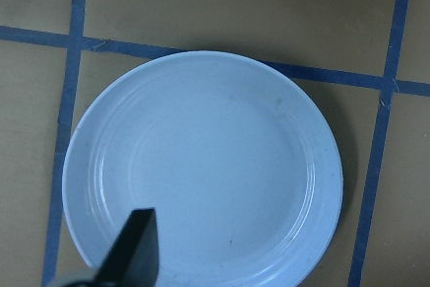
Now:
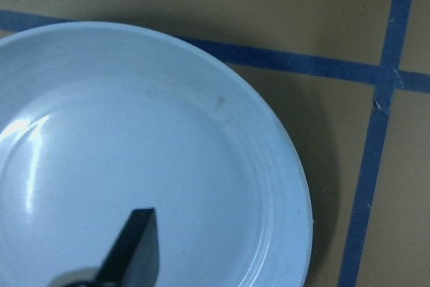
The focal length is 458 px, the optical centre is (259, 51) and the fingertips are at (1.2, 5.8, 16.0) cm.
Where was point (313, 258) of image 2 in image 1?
[342, 207]
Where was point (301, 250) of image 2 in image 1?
[335, 200]
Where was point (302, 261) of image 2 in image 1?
[335, 209]
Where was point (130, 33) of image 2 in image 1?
[223, 57]
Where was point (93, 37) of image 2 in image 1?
[200, 61]
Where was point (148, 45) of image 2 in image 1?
[234, 65]
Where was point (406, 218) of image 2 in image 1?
[404, 180]
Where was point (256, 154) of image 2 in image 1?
[303, 137]
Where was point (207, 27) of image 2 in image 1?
[269, 52]
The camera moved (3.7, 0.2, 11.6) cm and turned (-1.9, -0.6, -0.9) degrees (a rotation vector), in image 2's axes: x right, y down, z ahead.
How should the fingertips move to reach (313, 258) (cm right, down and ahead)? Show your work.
Match in image 1: (342, 207)
Lens distortion: small
Corrected for the turn = (342, 207) rotated by (1.9, 0.6, 0.9) degrees = (344, 192)
Parallax in y = 192 − 258 = -66 px
Pixels from centre = 192 − 51 = 141 px
Depth = (focal length × move down − pixels from centre × move ahead) / parallax = (458 × 0.2 − 141 × 11.6) / (-66) = (91.6 − 1635.6) / (-66) = -1544 / (-66) = 23.4 cm
Right of the camera = (x − centre x) × depth / focal length = (313 − 259) × 23.4 / 458 = 2.8 cm
Down from the camera = (y − centre y) × depth / focal length = (258 − 51) × 23.4 / 458 = 10.6 cm
From the fingertips = (right, down, depth) − fingertips = (2.8, 10.6, 23.4) − (1.2, 5.8, 16.0) = (1.6, 4.8, 7.4) cm
Between the fingers? no
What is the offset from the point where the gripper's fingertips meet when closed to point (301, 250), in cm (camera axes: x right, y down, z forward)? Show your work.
Match in image 1: (335, 200)
Lens distortion: small
Corrected for the turn = (335, 200) rotated by (1.9, 0.6, 0.9) degrees = (337, 185)
Parallax in y = 185 − 250 = -65 px
Pixels from centre = 185 − 51 = 134 px
Depth = (focal length × move down − pixels from centre × move ahead) / parallax = (458 × 0.2 − 134 × 11.6) / (-65) = (91.6 − 1554.4) / (-65) = -1462.8 / (-65) = 22.5 cm
Right of the camera = (x − centre x) × depth / focal length = (301 − 259) × 22.5 / 458 = 2.1 cm
Down from the camera = (y − centre y) × depth / focal length = (250 − 51) × 22.5 / 458 = 9.8 cm
From the fingertips = (right, down, depth) − fingertips = (2.1, 9.8, 22.5) − (1.2, 5.8, 16.0) = (0.9, 4.0, 6.5) cm
Between the fingers? no
